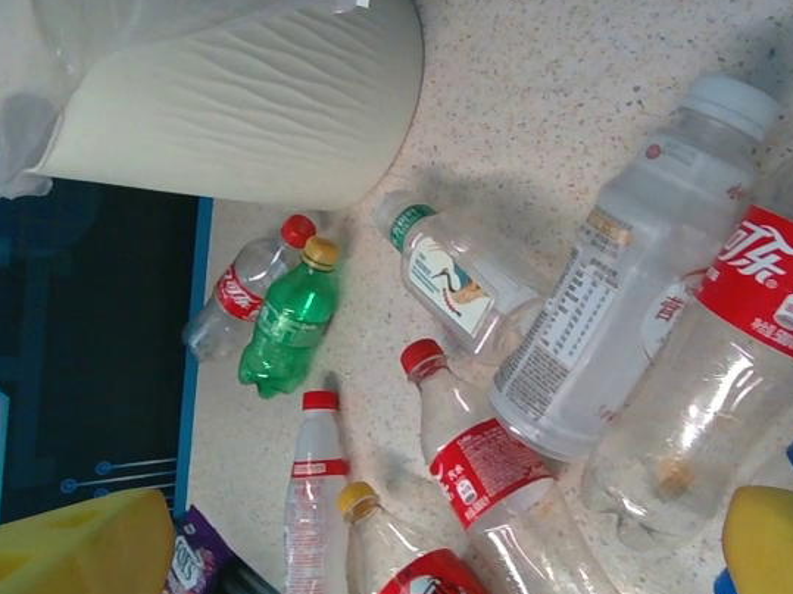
[request] How far ahead of the fingertips is the white-capped bottle located at (659, 224), measured along the gripper's pointing direction?
[reply] 17.8 cm.
[request] you're the gripper. is the green bottle located at (299, 305) less than 90 cm from your fingertips?
[reply] Yes.
[request] How far do the fingertips need to slide left or right to match up with the white-capped bottle located at (659, 224)?
[reply] Right 9.7 cm.
